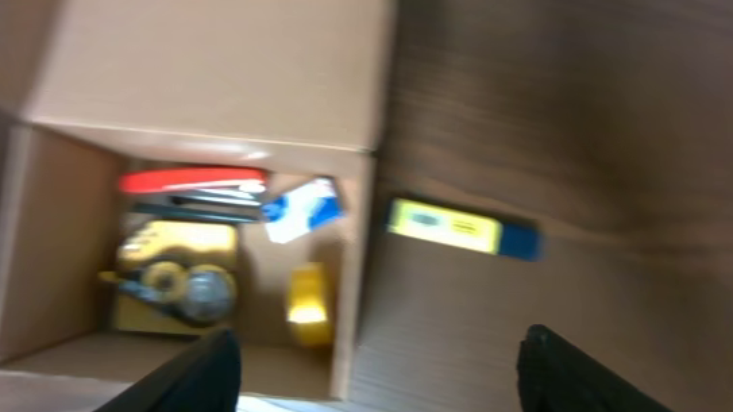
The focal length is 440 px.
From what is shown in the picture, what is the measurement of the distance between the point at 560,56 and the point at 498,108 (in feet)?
0.220

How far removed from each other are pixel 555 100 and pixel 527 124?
0.030 m

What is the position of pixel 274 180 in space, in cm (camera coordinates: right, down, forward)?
(-6.9, -2.0, 33.4)

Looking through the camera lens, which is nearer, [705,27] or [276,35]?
[276,35]

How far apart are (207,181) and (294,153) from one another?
0.311 feet

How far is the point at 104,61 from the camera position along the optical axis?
249 mm

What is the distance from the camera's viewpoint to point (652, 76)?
1.120 ft

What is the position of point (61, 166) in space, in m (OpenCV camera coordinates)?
(-0.185, -0.024, 0.267)

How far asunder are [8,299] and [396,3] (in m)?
0.324

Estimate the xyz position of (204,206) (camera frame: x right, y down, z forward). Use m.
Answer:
(-0.120, 0.000, 0.327)

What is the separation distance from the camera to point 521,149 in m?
0.338

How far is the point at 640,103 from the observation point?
1.114 feet

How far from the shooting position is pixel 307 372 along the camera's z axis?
27.2 cm

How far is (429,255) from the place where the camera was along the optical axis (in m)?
0.332

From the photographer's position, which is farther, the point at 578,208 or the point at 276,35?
the point at 578,208

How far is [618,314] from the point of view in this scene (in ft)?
1.074

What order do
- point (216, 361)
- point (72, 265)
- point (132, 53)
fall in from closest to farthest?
point (216, 361) < point (132, 53) < point (72, 265)

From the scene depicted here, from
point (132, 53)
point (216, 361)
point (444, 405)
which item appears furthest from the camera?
point (444, 405)

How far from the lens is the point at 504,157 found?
338 millimetres

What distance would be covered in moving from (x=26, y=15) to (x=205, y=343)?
25.2 centimetres

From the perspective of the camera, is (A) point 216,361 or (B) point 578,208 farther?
(B) point 578,208

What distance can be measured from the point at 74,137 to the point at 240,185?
106 mm

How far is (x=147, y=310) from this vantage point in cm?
31.6
